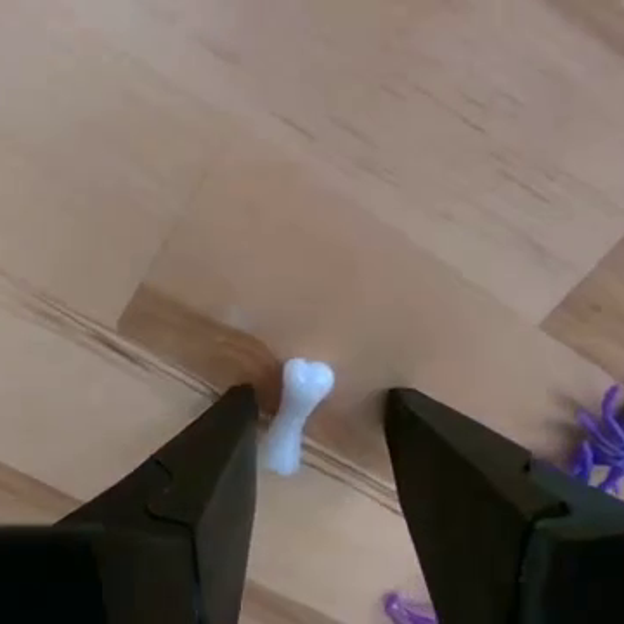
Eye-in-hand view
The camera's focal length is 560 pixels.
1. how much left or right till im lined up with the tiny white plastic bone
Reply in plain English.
Lining my fingers up with the tiny white plastic bone takes a sideways move of 0.2 inches left.
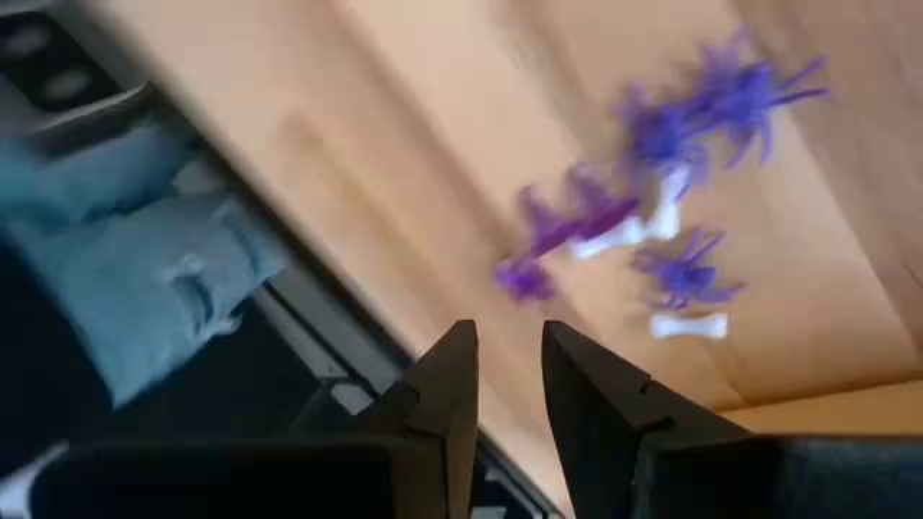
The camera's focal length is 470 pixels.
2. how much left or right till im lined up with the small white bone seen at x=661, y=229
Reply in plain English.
Lining my fingers up with the small white bone seen at x=661, y=229 takes a sideways move of 1.9 inches right.
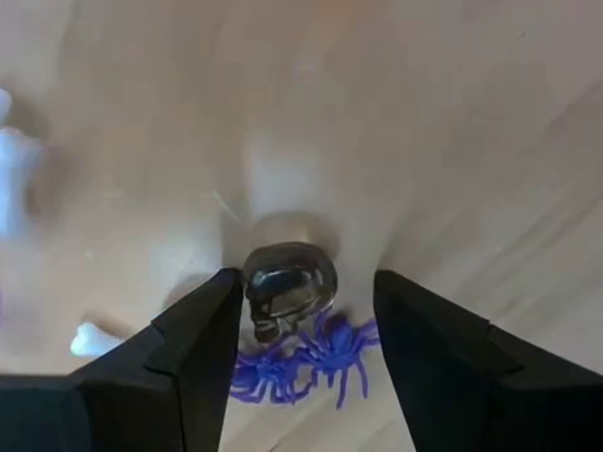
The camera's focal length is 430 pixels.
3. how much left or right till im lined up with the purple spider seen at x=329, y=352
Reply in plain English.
Lining my fingers up with the purple spider seen at x=329, y=352 takes a sideways move of 0.2 inches right.
